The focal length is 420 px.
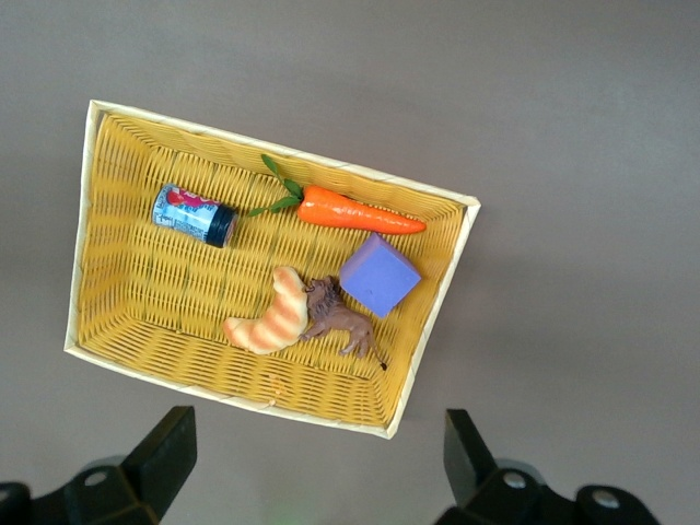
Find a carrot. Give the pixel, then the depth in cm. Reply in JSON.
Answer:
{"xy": [356, 210], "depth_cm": 46.1}

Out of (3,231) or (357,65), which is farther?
(3,231)

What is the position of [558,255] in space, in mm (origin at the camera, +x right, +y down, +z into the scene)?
(245, -11, 502)

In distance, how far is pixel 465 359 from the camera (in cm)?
53.6

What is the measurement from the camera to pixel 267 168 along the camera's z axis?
0.45m

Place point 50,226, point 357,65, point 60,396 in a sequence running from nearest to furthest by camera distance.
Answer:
point 357,65
point 50,226
point 60,396

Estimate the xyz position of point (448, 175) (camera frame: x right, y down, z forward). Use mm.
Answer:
(109, -100, 479)

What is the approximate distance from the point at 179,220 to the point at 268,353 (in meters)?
0.18

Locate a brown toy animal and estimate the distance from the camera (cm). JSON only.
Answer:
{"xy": [340, 317], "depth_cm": 49.2}

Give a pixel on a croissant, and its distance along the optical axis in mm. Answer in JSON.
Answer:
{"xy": [268, 317], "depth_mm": 493}

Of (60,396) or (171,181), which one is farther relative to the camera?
(60,396)

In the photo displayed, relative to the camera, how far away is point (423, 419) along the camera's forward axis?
1.836 feet

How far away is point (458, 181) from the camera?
480mm

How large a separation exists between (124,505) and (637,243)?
1.860 feet

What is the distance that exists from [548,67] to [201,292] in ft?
1.53

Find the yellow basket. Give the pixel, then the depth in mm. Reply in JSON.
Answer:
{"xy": [82, 219], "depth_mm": 426}

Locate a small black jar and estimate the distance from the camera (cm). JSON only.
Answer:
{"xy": [196, 216], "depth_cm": 44.0}

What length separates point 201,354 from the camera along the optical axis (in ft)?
1.68

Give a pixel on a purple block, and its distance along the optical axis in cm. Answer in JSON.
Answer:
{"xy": [378, 275], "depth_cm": 44.3}

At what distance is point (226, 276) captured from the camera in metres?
0.51

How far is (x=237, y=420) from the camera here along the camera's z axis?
56.1cm

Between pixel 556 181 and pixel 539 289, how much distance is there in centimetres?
13.0

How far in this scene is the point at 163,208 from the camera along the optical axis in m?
0.44
